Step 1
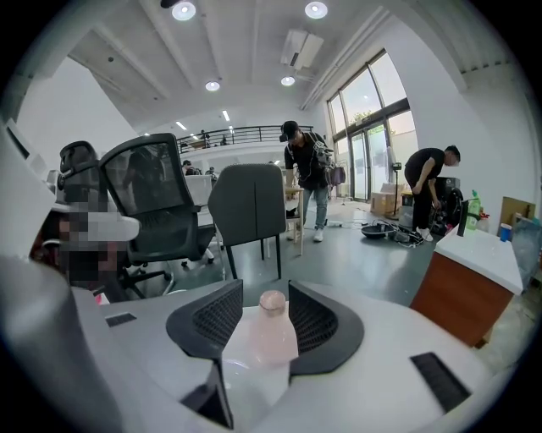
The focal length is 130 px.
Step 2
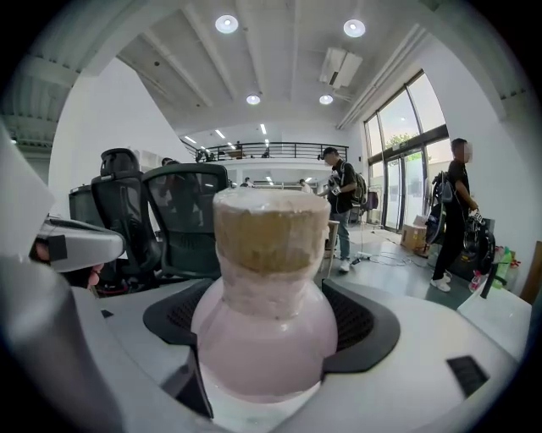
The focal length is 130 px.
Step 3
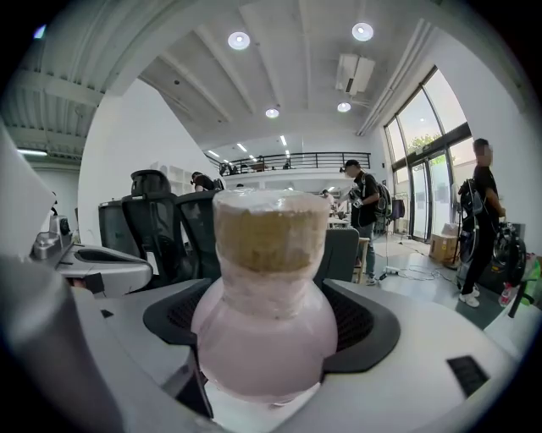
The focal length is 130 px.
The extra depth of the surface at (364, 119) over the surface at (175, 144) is 1.4 m.
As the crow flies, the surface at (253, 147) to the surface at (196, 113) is 2.8 m.
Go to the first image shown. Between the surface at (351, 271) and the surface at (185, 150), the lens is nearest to the surface at (351, 271).
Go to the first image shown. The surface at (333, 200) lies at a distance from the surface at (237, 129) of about 4.4 m.
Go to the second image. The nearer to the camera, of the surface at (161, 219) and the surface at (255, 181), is the surface at (161, 219).
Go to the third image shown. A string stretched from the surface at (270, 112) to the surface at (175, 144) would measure 3.4 m.
